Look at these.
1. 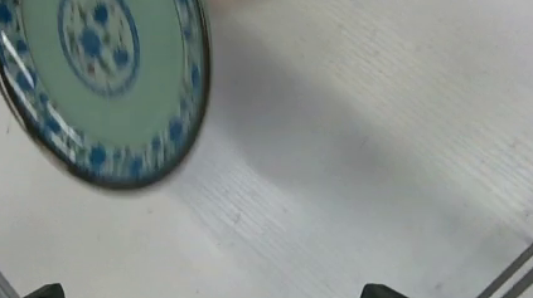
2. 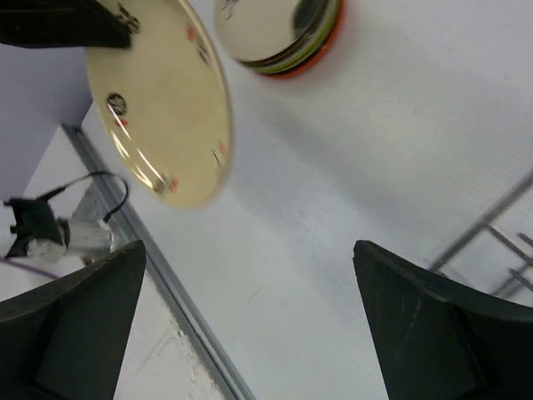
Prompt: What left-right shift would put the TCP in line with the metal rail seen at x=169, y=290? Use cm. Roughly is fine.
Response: Close to 12 centimeters to the left.

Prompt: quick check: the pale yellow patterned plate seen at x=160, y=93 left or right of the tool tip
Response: Looks like left.

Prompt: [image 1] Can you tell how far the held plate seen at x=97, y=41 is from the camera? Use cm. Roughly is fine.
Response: 24 centimeters or so.

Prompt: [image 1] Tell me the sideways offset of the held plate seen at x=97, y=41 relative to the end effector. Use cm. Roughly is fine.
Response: Around 5 centimeters to the left.

